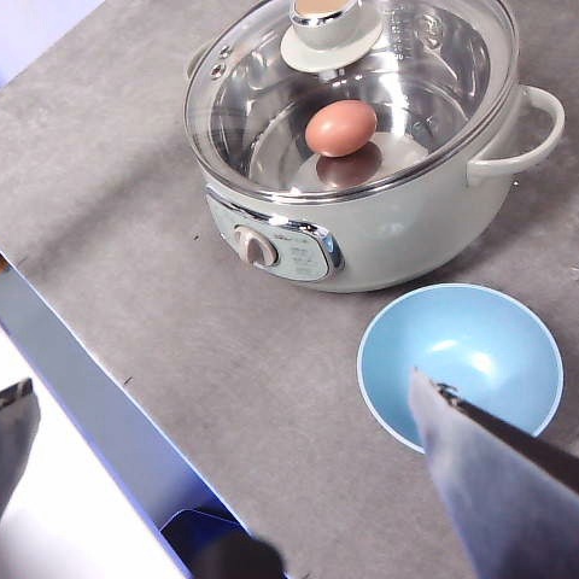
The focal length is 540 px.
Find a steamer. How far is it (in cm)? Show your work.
Location: (366, 241)
Endpoints: (191, 146), (555, 146)
Apparent size = 555 - 191 = 364 px
Real size: about 23.8 cm
Depth = focal length * real size / apparent size = 540 * 23.8 / 364 = 35.3 cm
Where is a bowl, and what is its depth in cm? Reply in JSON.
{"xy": [461, 363], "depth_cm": 38.4}
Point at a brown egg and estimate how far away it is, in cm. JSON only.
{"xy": [340, 127], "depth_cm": 42.4}
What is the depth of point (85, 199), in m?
0.630
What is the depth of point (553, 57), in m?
0.511
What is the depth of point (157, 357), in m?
0.487
